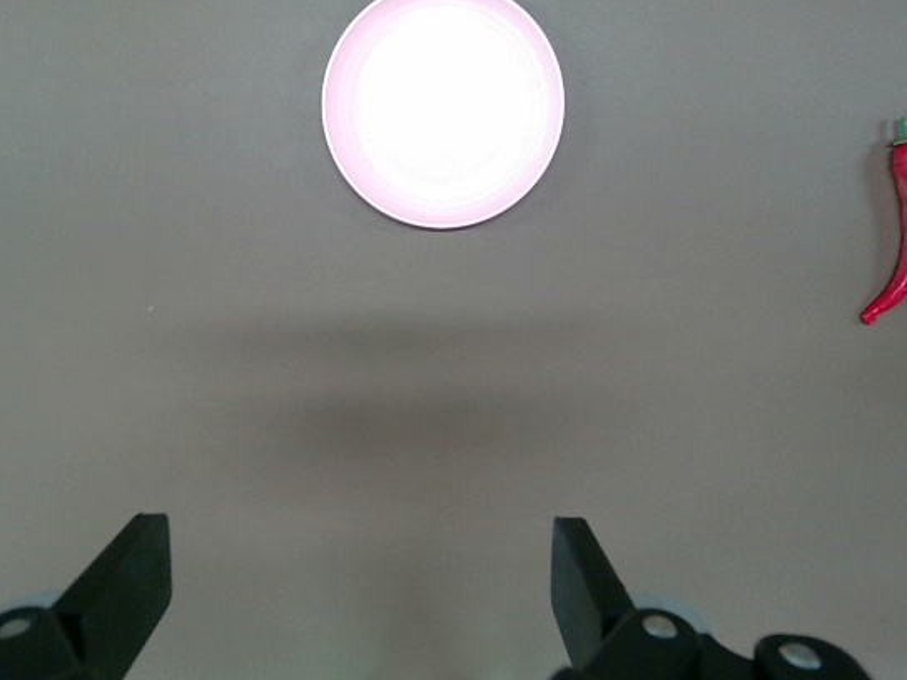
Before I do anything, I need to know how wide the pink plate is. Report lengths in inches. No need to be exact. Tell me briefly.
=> The width of the pink plate is 8 inches.
